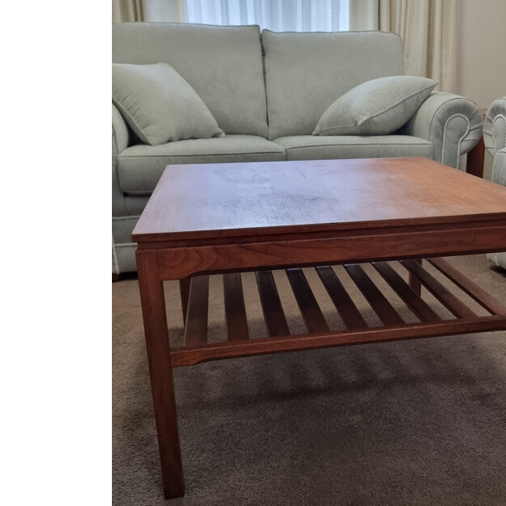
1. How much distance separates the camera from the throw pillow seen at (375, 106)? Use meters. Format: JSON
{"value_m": 2.92}
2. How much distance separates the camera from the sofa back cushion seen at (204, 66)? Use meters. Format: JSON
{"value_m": 3.11}
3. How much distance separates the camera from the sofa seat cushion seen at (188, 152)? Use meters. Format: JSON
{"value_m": 2.63}
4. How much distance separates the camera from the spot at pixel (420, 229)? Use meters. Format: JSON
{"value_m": 1.61}
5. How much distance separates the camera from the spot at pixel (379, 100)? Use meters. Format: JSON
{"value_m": 2.93}
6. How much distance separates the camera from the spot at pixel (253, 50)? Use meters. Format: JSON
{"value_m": 3.20}
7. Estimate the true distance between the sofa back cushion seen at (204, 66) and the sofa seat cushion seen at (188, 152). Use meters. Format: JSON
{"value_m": 0.64}
